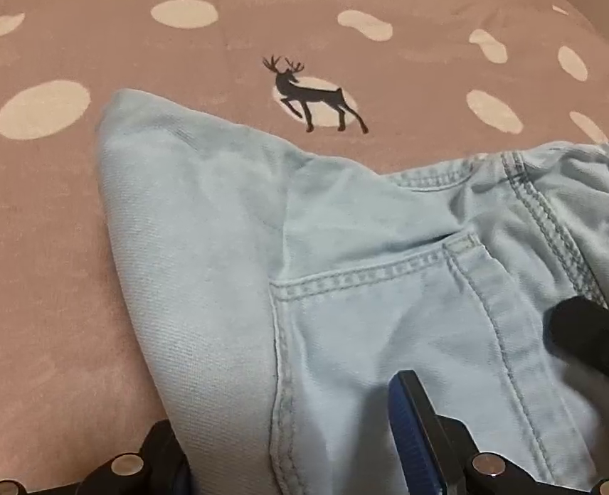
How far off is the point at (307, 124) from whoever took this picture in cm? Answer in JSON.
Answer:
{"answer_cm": 30.2}
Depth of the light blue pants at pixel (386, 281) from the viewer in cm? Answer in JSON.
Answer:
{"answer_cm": 14.5}
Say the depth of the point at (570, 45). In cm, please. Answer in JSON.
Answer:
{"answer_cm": 59.7}
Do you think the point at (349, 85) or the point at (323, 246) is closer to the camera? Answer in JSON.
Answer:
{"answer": "point at (323, 246)"}
